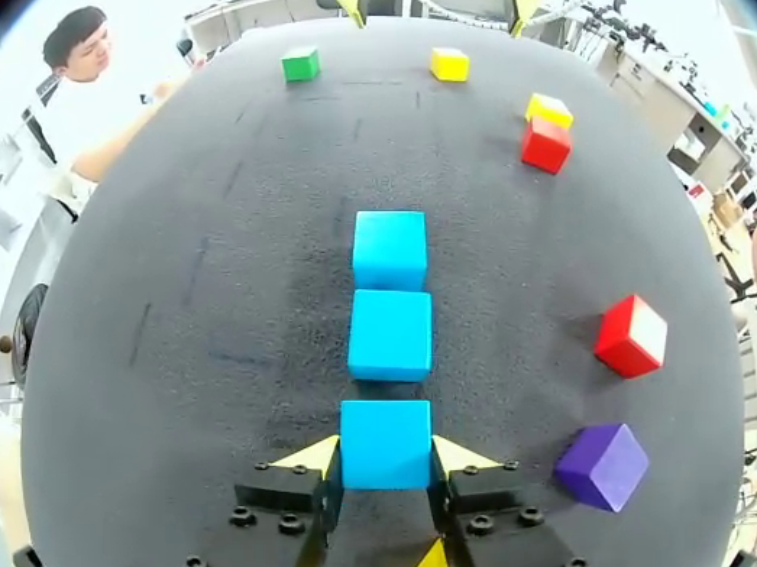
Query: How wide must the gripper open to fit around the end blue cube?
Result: 3.0 centimeters
